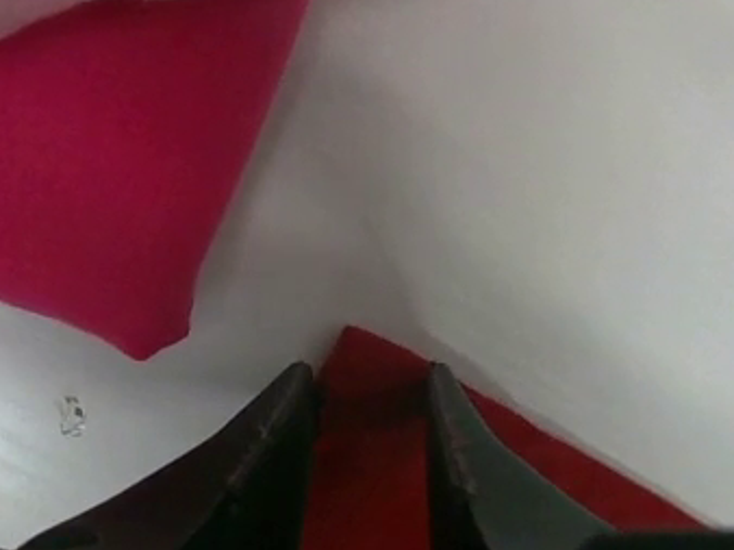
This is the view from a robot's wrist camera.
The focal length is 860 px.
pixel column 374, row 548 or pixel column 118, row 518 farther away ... pixel column 374, row 548
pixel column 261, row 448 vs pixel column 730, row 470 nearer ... pixel column 261, row 448
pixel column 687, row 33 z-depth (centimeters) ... 15.2
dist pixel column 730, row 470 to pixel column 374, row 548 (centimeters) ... 7.9
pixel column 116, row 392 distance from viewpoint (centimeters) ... 14.8
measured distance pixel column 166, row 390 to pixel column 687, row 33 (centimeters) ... 11.3
